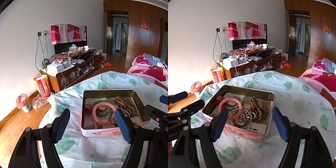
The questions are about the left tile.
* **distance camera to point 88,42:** 78.0 inches
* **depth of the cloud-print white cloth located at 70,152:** 5.3 inches
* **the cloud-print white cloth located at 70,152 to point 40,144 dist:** 4.0 inches
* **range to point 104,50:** 113.3 inches
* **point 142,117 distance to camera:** 7.5 inches
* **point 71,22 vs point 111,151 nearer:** Point 111,151
